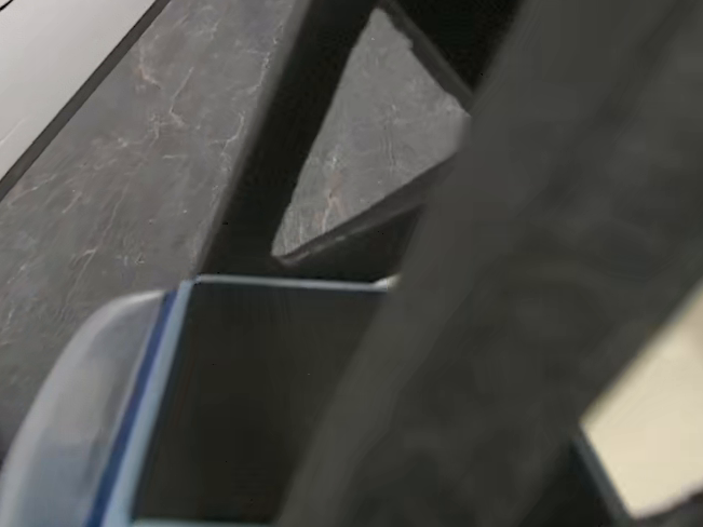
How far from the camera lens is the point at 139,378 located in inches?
3.35

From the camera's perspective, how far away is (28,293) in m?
0.539

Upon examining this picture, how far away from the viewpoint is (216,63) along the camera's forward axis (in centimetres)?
65.8

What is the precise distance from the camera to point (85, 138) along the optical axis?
627 mm

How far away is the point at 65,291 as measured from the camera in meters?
0.535

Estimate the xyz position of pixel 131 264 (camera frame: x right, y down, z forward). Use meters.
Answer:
(-0.169, -0.001, 0.541)

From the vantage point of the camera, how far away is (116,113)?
64.1 cm

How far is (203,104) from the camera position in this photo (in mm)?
628

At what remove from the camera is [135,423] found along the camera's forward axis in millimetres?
78

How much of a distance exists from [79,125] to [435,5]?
58.4 cm

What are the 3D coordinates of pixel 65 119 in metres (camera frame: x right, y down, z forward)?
(-0.273, -0.129, 0.657)

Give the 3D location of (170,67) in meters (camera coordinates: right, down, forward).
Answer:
(-0.175, -0.177, 0.666)

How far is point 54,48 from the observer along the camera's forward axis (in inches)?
25.80

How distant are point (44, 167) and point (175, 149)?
0.395 feet
